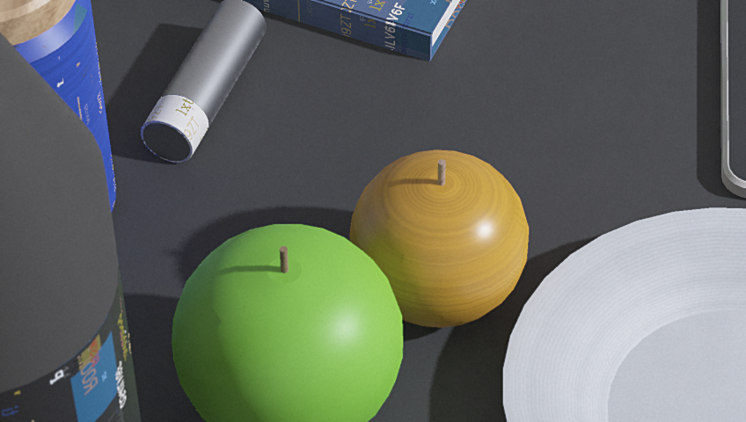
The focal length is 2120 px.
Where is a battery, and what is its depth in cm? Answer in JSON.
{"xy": [203, 81], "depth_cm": 78.1}
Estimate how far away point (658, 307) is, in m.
0.727
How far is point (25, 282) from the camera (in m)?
0.502
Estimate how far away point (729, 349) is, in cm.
71.9
